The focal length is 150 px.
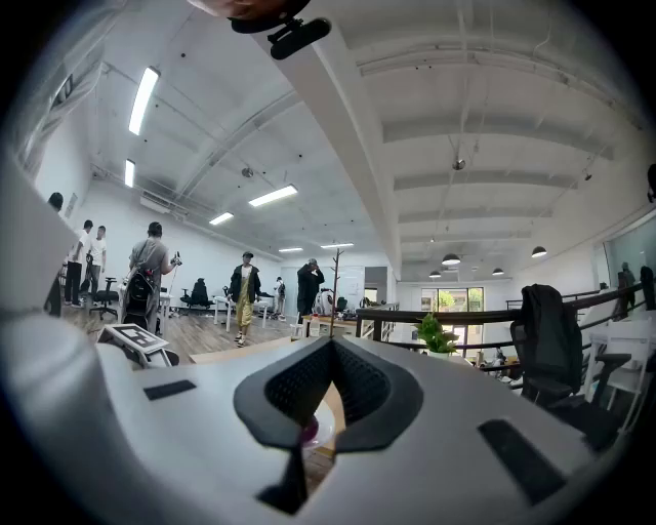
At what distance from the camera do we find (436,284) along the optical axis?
568.4cm

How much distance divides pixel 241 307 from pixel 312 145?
10.941ft

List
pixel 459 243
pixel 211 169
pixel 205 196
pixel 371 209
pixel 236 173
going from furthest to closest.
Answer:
pixel 459 243, pixel 205 196, pixel 236 173, pixel 211 169, pixel 371 209

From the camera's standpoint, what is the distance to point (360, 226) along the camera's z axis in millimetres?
5535

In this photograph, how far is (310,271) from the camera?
3050 millimetres

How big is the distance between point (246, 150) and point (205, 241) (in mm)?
4184

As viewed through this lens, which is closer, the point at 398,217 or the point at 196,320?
the point at 196,320

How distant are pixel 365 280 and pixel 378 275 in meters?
0.534

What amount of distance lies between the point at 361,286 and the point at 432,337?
5.183m

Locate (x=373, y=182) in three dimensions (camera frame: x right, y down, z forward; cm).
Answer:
(41.1, -74.8, 136.6)

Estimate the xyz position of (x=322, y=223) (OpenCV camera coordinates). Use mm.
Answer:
(-296, -1352, 5540)

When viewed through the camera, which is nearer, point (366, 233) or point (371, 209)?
point (371, 209)

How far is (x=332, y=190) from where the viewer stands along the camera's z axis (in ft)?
12.396

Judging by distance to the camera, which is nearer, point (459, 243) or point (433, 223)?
point (433, 223)

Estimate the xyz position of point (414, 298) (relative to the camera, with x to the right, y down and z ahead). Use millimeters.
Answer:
(3468, 1597, 5868)

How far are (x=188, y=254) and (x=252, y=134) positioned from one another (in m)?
4.770

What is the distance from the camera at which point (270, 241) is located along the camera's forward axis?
23.099 ft

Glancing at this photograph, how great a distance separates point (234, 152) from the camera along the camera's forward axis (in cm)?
254.7

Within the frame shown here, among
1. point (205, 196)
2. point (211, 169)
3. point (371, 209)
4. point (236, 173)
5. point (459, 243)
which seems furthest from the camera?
point (459, 243)

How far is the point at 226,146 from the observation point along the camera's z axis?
218.5cm

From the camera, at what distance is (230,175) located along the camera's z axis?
3245 mm

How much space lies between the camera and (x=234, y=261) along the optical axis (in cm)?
579.5

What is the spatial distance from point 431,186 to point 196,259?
7.475 metres
